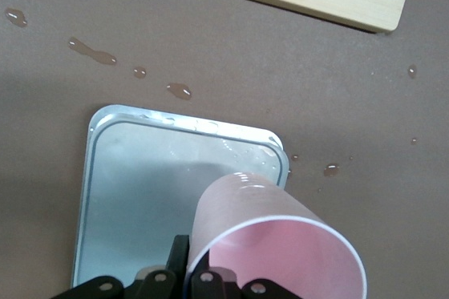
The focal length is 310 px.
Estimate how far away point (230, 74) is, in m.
0.245
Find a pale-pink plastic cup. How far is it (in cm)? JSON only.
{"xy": [273, 261], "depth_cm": 20.4}
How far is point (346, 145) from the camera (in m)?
0.278
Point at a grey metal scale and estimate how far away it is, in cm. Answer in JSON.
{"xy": [131, 185], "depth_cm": 21.2}
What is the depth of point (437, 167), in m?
0.301
